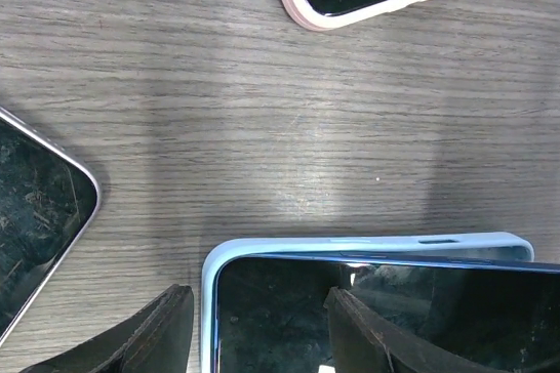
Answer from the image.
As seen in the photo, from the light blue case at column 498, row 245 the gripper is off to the left.
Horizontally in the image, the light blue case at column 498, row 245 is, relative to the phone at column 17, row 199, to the right.
